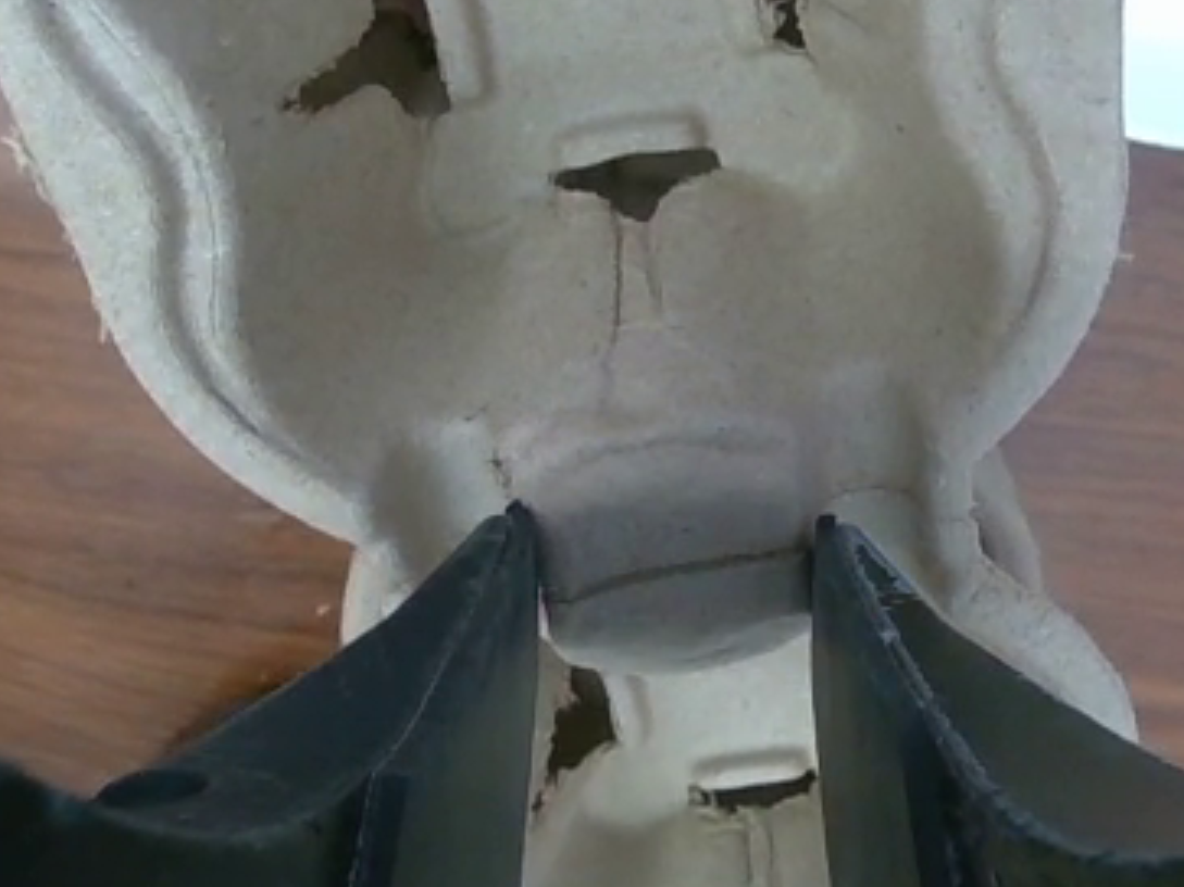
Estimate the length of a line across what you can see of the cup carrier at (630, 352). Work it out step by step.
Real span ≈ 9.7 cm
Endpoints: (125, 360), (1074, 346)
Apparent span = √((1074 - 125)² + (360 - 346)²) = 949 px
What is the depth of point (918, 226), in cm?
13.9
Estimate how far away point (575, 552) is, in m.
0.142
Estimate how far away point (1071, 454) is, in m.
0.255
